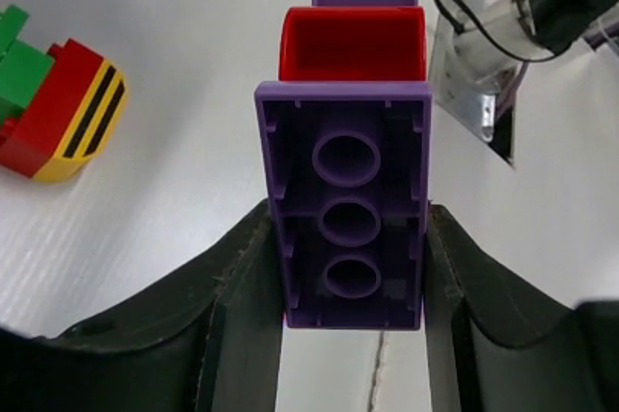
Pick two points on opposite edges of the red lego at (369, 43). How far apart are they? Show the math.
Actual size ≈ 3.1 cm
Opposite edges: (281, 43), (425, 43)
Size in pixels = 425 - 281 = 144 px
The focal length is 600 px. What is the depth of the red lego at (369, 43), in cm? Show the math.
Distance = focal length * actual size / size in pixels = 600 * 3.1 / 144 = 12.9 cm
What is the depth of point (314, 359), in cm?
36.6
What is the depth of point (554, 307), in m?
0.08
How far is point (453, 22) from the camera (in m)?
0.60
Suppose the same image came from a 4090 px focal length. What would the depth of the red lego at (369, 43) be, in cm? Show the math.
Distance = focal length * actual size / size in pixels = 4090 * 3.1 / 144 = 88.0 cm
